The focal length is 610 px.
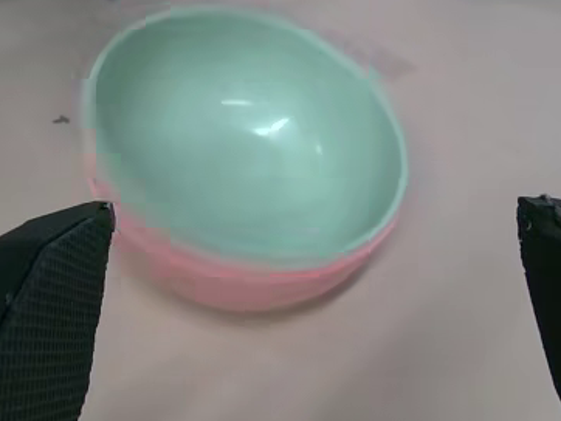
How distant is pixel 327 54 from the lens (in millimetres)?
301

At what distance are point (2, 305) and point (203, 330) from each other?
193 millimetres

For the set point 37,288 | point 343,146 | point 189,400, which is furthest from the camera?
point 343,146

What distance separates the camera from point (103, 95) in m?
0.247

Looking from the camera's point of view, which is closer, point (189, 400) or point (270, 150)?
point (189, 400)

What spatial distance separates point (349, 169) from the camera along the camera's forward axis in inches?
12.03

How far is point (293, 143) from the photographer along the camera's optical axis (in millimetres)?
322

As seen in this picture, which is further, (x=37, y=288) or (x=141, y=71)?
(x=141, y=71)

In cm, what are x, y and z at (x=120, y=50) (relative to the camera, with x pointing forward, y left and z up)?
(25.4, 6.9, 6.9)

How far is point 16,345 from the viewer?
0.066 m

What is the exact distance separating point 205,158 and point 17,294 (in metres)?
0.245

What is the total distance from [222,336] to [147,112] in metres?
0.108

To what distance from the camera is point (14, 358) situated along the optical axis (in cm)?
6.6

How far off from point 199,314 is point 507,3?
47.1 centimetres

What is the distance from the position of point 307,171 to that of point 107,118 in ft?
0.363

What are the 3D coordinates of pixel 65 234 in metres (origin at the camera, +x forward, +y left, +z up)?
(0.084, 0.030, -0.003)

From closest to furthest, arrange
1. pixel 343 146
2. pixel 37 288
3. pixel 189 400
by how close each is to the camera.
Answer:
pixel 37 288, pixel 189 400, pixel 343 146

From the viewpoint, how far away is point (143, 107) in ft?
0.915

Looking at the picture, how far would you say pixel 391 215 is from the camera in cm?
25.1

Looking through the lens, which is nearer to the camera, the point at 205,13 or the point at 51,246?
the point at 51,246

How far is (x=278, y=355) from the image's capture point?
255 millimetres

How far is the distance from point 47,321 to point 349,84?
0.817 ft

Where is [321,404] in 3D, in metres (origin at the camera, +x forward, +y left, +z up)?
(0.245, -0.016, -0.075)
